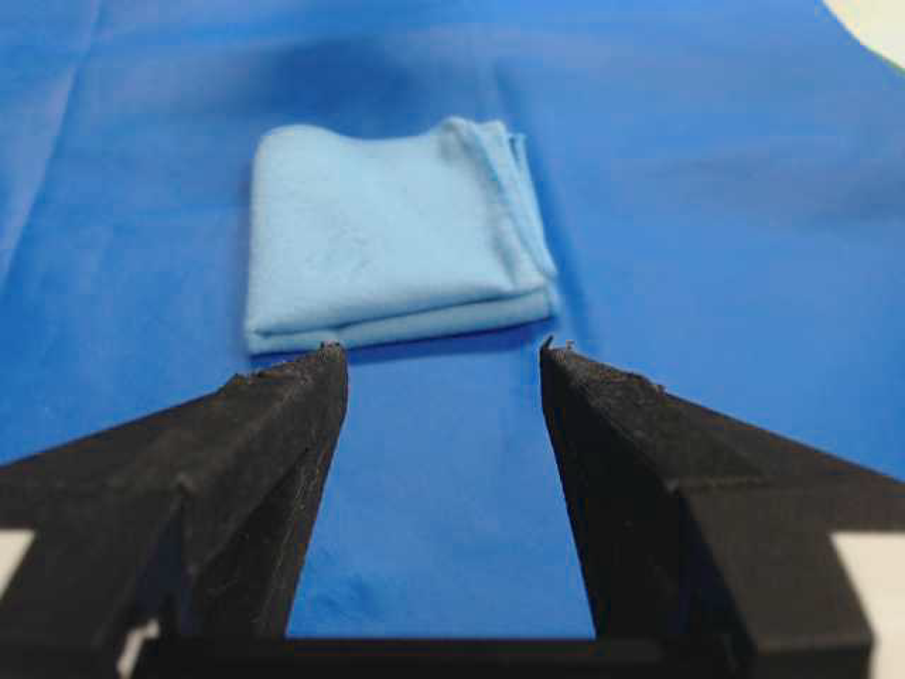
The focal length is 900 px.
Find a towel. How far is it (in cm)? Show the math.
Position in the image: (389, 234)
Endpoints: (249, 241), (542, 223)
Size in the image = √((542 - 249)² + (241 - 223)²) = 294 px
Actual size ≈ 14.7 cm
Depth = focal length × actual size / size in the image = 900 × 14.7 / 294 = 45.0 cm
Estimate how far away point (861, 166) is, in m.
0.490
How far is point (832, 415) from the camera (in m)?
0.376
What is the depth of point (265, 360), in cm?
41.4
